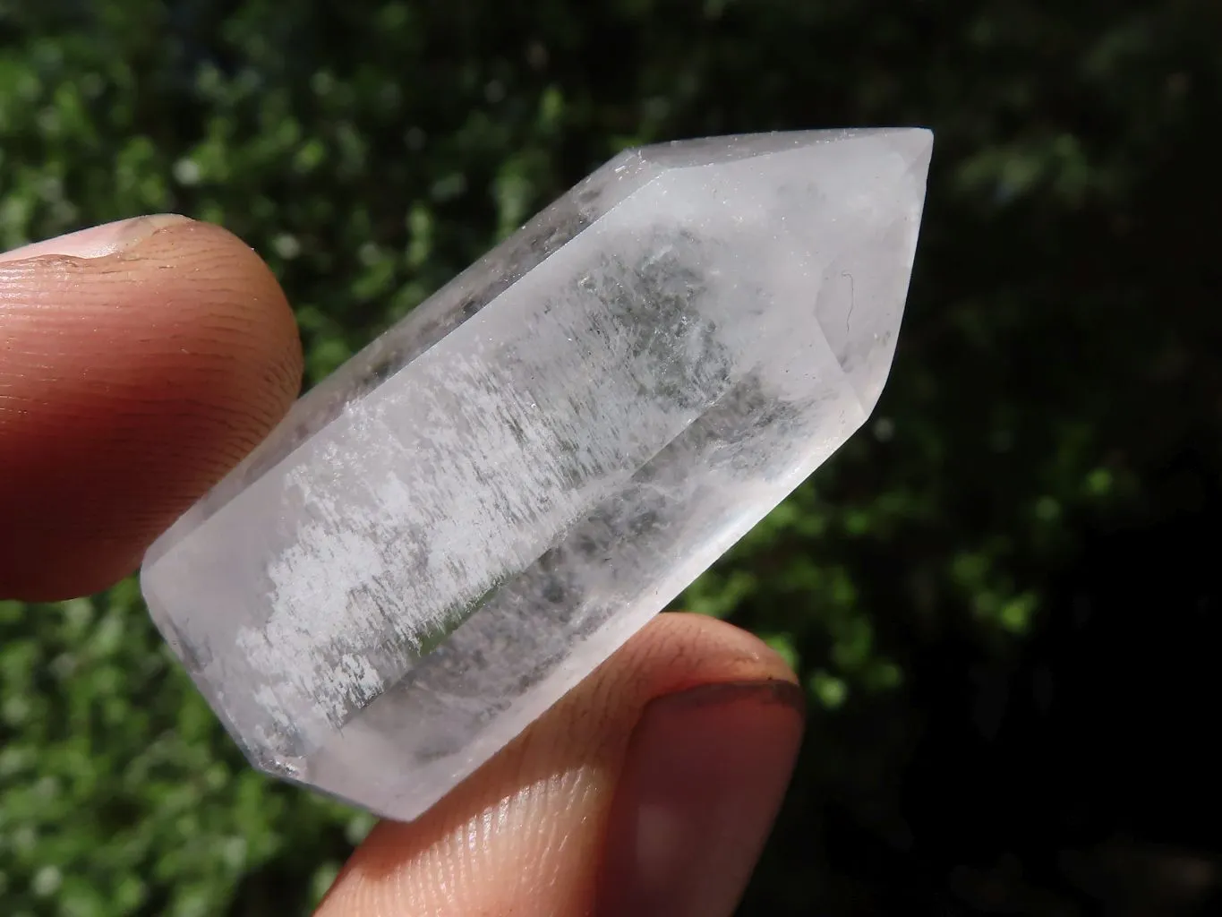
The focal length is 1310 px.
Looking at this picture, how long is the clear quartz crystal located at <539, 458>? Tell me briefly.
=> Approximately 4.2 cm.
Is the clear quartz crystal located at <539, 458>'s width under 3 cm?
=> Yes.
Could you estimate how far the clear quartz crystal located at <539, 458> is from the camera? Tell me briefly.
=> 6.0 cm or so.
